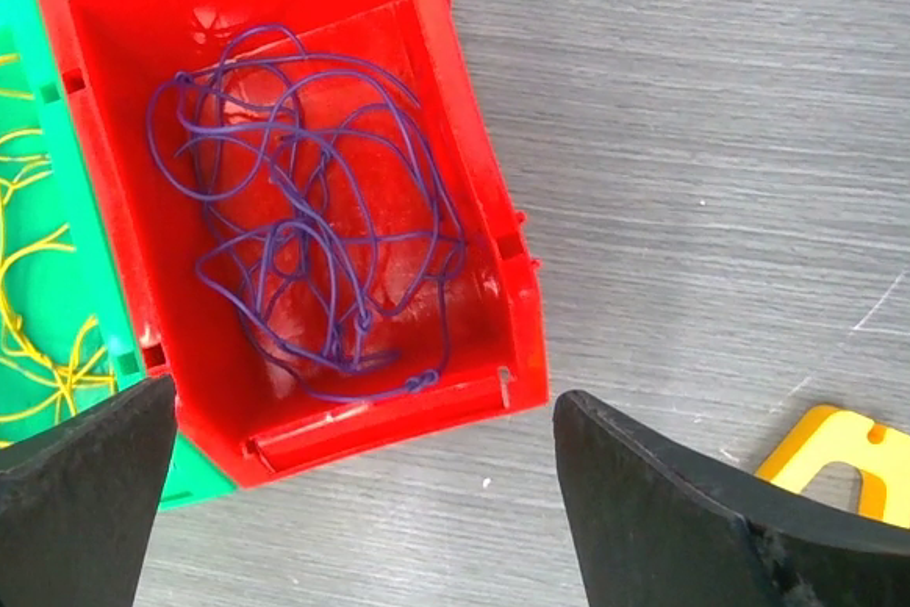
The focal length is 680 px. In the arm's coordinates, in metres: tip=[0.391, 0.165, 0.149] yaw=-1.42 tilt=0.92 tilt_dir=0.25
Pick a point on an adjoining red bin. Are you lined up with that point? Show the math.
Adjoining red bin: at (147, 8)
Spot straight below the gripper: (396, 381)
Offset right in the picture ≈ -0.082 m
Offset up in the picture ≈ 0.123 m
Picture right, in the arm's axes = (cos(yaw), sin(yaw)) = (cos(-1.42), sin(-1.42)) = (0.150, -0.989)
Picture up, in the arm's axes = (-sin(yaw), cos(yaw)) = (0.989, 0.150)
Move = offset right · picture right + offset up · picture up = -0.082 · (0.150, -0.989) + 0.123 · (0.989, 0.150) = (0.109, 0.100) m
Goal = tip + move = (0.391, 0.165) + (0.109, 0.100) = (0.500, 0.265) m
Distance to move = √(0.109² + 0.100²) = 0.148 m
Lined up (within 0.02 m)? 0.148 ≥ 0.02, so no
